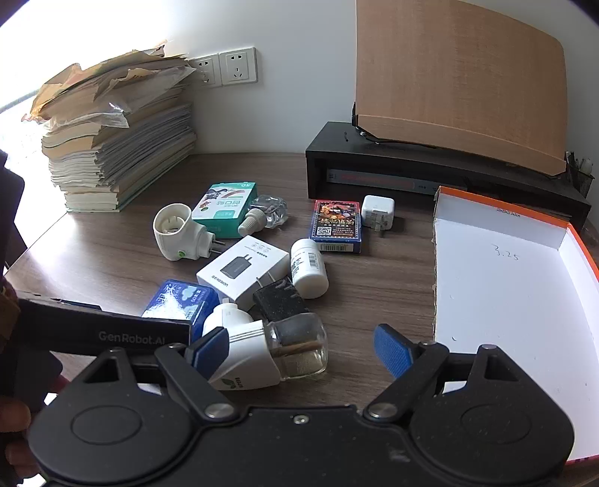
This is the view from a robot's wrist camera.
From the viewpoint of this photo, point <519, 374> is 2.4 in away.
From the viewpoint of this photo, point <240, 364> is 6.5 in away.
From the viewpoint of this photo, point <194, 360> is 3.5 in away.
